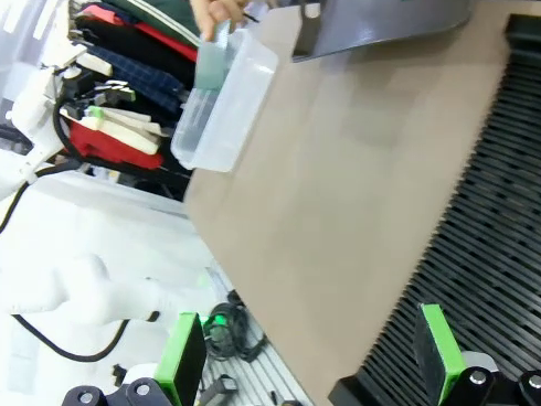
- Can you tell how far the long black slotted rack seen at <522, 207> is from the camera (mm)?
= 323
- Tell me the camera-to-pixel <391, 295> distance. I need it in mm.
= 445
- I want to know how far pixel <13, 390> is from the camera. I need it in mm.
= 1977
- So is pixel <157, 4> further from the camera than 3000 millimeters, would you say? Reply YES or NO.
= NO
